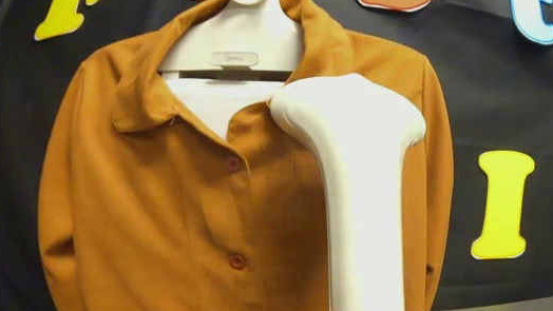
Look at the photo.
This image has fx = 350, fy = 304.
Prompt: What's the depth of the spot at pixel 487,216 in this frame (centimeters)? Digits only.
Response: 67.9

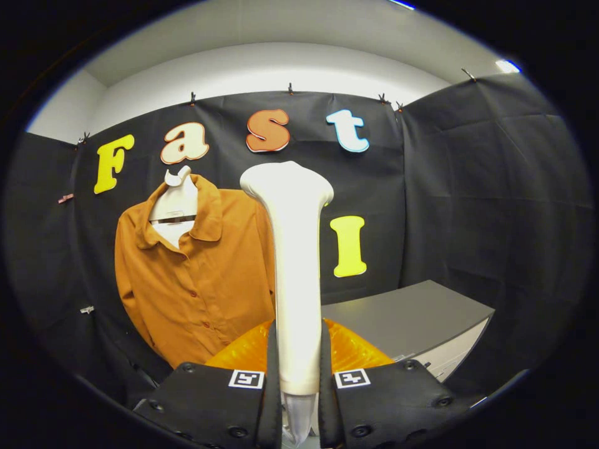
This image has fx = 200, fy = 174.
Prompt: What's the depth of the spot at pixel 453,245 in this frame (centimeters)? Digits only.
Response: 73.8

